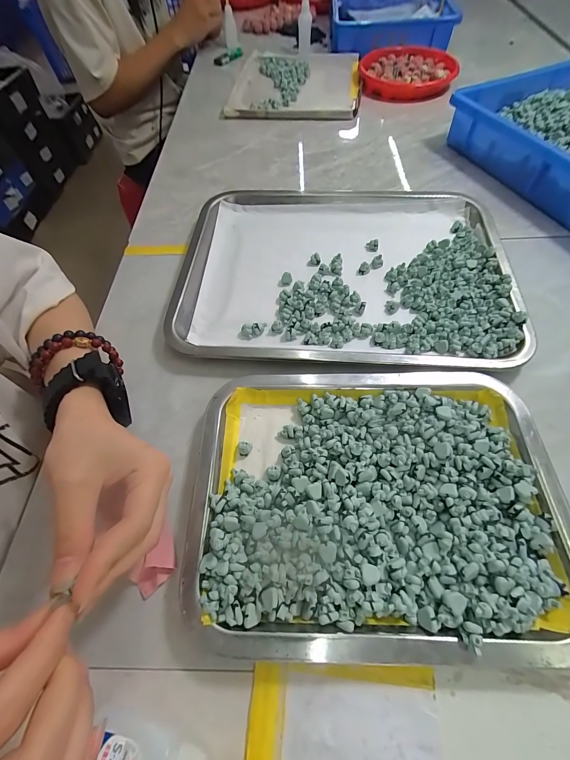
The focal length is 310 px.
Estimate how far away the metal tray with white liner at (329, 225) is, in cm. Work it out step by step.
Edges: (165, 313), (533, 327)
Real size ≈ 42.1 cm
Size in the image = √((533 − 165)² + (327 − 313)²) = 368 px
Depth = focal length × real size / size in the image = 310 × 42.1 / 368 = 35.5 cm
